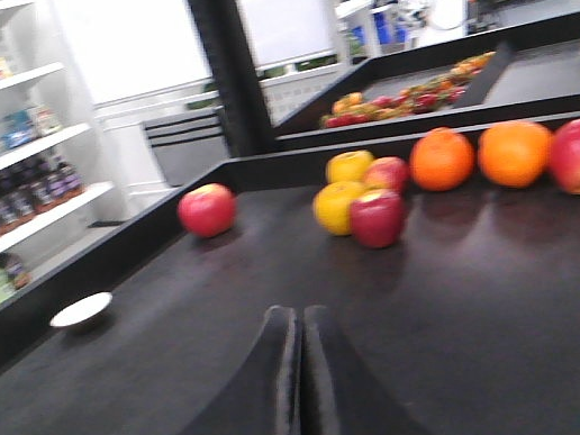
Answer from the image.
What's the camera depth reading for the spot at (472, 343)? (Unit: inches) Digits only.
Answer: 20.8
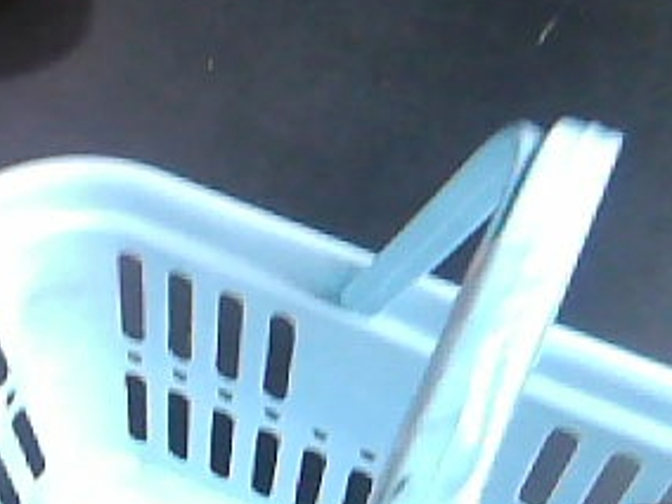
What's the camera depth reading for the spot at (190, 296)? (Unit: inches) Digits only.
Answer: 13.5
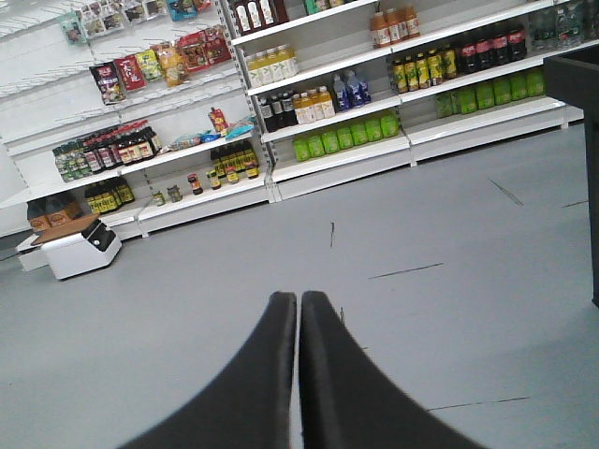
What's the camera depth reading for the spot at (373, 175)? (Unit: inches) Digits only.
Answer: 115.4
